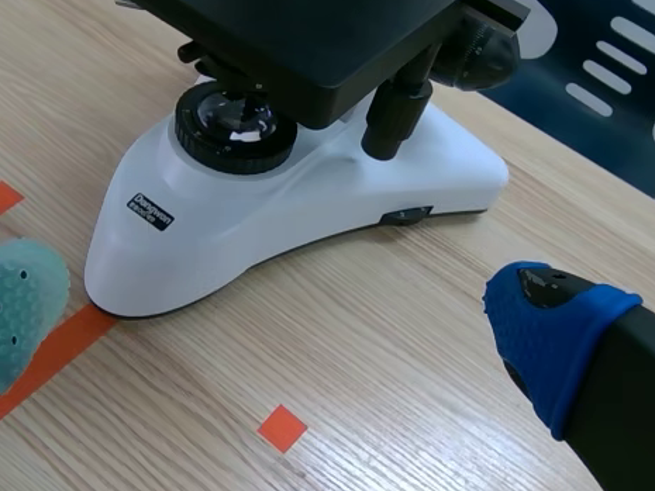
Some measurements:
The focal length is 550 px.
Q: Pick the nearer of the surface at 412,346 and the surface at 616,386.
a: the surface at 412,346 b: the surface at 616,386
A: b
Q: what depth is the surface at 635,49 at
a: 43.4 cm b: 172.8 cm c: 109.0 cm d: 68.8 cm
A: c
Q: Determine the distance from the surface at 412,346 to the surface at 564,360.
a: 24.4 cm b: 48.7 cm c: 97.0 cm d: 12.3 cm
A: a
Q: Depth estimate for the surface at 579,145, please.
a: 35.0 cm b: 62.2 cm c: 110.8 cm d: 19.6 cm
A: c
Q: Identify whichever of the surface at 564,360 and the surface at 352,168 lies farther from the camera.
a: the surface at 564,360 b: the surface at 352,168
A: b
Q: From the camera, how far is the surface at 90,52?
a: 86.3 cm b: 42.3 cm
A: b
